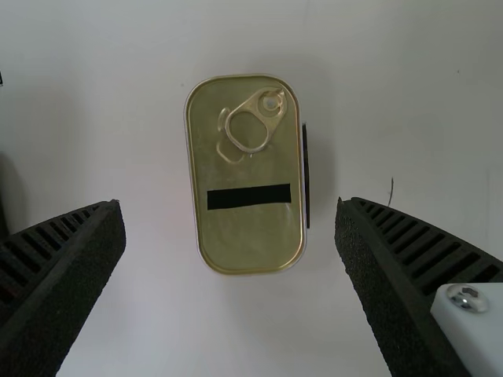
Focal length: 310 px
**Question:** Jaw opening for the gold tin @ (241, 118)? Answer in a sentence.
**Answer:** The real width of the gold tin @ (241, 118) is roughly 0.058 metres.

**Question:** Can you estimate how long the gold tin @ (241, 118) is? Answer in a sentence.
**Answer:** Along its longest axis, the gold tin @ (241, 118) measures 0.101 metres.

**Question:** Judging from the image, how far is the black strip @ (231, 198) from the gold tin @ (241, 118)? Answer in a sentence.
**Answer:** Going straight from the black strip @ (231, 198) to the gold tin @ (241, 118) covers 0.041 metres.

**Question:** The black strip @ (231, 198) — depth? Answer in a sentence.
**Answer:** The distance from the camera to the black strip @ (231, 198) is 0.159 metres.

